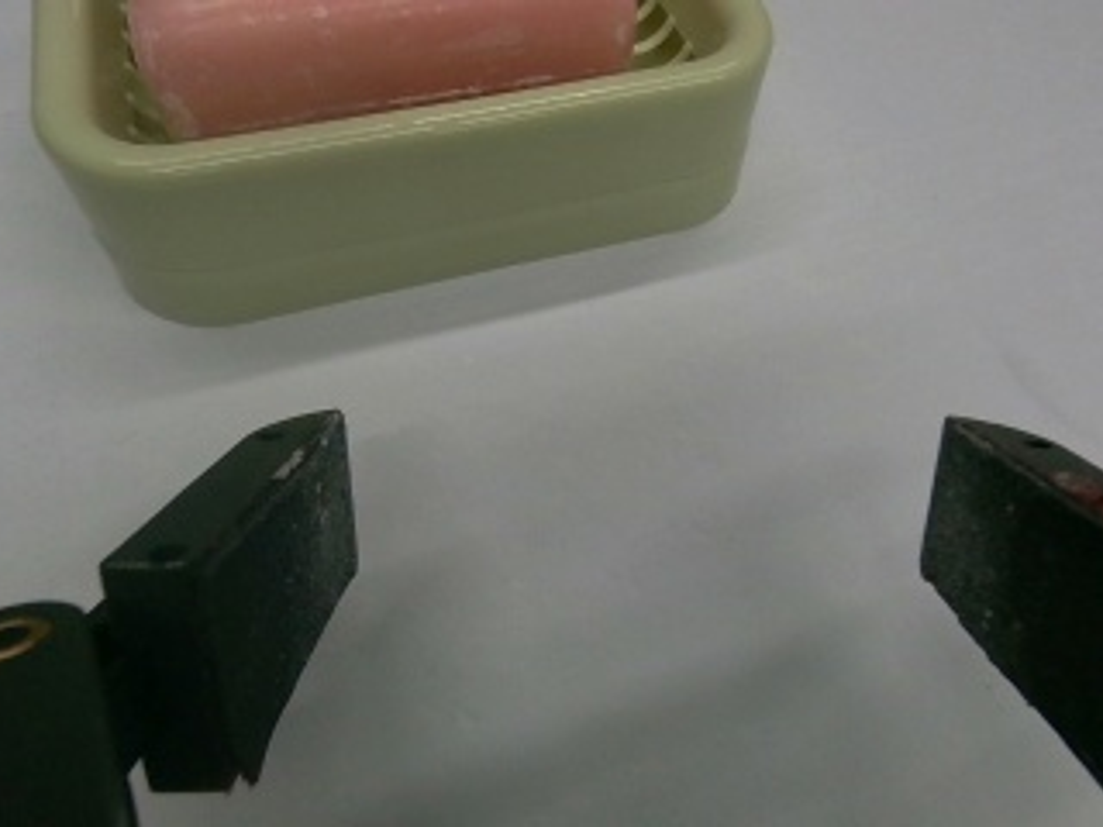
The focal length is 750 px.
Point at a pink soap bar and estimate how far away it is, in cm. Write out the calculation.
Pixel: (253, 63)
Opposite edges: (139, 68), (618, 68)
Size in the image = 618 - 139 = 479 px
Real size ≈ 7.3 cm
Distance = focal length × real size / size in the image = 750 × 7.3 / 479 = 11.4 cm
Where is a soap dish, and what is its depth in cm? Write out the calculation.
Pixel: (256, 225)
Opposite edges: (53, 161), (739, 161)
Size in the image = 739 - 53 = 686 px
Real size ≈ 11.3 cm
Distance = focal length × real size / size in the image = 750 × 11.3 / 686 = 12.4 cm
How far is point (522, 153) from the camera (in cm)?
12.2
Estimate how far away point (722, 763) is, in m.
0.103
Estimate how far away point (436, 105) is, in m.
0.119
